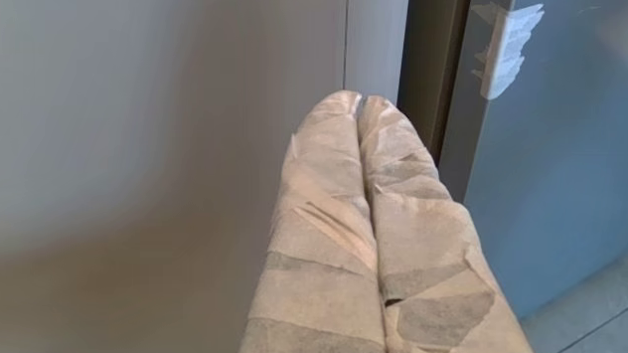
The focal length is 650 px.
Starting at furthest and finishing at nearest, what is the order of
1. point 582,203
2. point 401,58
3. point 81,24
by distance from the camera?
point 582,203 > point 401,58 > point 81,24

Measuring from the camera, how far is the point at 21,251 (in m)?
0.509

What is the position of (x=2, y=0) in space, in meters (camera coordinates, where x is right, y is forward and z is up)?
(-0.185, 0.373, 0.105)

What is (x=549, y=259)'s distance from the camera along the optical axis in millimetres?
944

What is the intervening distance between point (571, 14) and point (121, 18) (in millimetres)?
387

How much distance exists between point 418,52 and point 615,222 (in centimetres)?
55.4

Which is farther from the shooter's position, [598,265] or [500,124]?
[598,265]

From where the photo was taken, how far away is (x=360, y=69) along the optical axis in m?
0.589

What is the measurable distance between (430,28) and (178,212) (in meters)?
0.291

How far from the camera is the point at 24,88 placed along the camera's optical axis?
41.7cm

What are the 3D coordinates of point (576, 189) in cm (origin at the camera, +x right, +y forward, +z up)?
(33.5, 82.8, -1.6)

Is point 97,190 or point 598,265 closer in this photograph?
point 97,190

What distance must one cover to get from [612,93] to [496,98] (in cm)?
19.3

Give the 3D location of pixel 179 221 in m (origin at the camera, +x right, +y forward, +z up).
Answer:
(-0.124, 0.589, -0.041)

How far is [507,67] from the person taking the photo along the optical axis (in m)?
0.570

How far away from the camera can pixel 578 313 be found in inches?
43.84

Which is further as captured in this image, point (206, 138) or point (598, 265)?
point (598, 265)

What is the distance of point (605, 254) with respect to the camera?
1.084 meters

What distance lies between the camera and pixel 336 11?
1.732ft

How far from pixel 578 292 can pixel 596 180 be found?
0.374 m

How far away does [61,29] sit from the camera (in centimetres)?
40.5

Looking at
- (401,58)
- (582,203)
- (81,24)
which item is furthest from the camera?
(582,203)

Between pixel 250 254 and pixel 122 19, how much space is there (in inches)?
12.80
